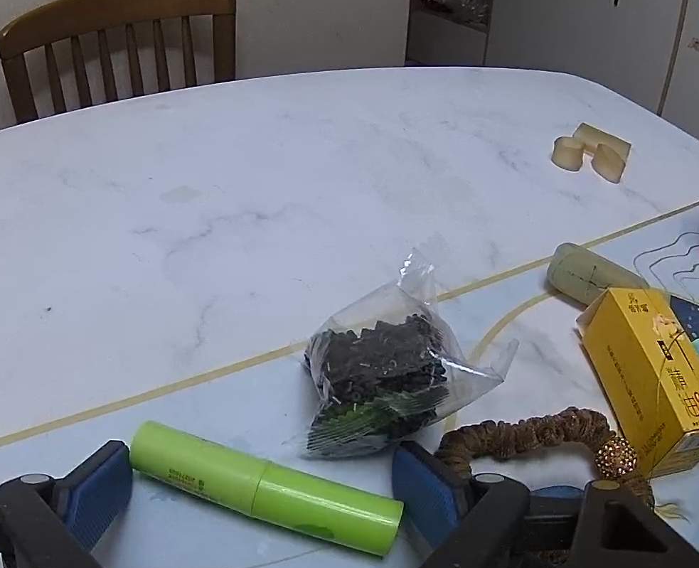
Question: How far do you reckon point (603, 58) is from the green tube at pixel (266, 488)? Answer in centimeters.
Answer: 236.2

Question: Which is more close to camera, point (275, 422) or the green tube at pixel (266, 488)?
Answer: green tube at pixel (266, 488)

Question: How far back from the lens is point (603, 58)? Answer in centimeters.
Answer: 194.5

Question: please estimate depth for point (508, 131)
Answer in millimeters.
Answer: 403

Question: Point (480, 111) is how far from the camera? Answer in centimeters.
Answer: 43.0

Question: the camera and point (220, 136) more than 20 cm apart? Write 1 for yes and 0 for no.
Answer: 1

